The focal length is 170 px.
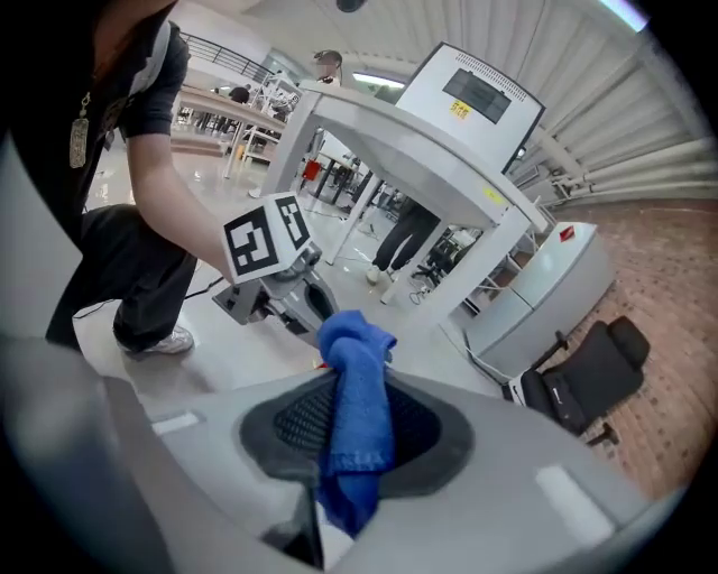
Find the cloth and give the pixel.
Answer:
(356, 388)

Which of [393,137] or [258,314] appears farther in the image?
[393,137]

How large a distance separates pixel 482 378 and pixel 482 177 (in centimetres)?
160.1

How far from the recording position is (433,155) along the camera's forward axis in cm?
24.6

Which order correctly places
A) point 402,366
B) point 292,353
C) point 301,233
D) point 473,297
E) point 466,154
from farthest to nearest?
point 473,297
point 402,366
point 292,353
point 466,154
point 301,233

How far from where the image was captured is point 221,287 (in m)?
0.616

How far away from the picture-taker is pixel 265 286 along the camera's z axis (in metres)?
0.144

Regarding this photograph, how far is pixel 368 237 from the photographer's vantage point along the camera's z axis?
2.432 m

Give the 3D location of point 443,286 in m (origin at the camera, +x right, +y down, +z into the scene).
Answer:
(0.184, -0.001, 0.353)

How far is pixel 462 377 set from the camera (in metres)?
1.051

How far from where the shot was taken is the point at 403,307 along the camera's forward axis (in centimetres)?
136.5

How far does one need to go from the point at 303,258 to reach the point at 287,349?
542 millimetres

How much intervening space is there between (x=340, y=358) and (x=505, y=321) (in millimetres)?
1646

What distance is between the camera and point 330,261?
1.243 meters

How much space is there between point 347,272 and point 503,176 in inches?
45.34

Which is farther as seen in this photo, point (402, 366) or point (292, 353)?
point (402, 366)

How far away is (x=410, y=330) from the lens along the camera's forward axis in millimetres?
401

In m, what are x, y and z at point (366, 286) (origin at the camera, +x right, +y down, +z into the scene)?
(0.043, -0.004, 1.300)
